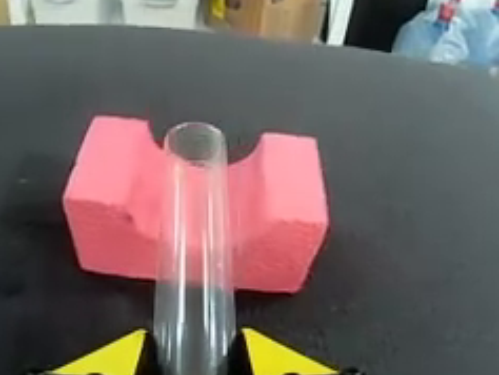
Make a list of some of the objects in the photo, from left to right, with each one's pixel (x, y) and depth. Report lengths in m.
pink foam block: [112, 196], 0.132 m
large plastic water bottle: [417, 38], 1.335 m

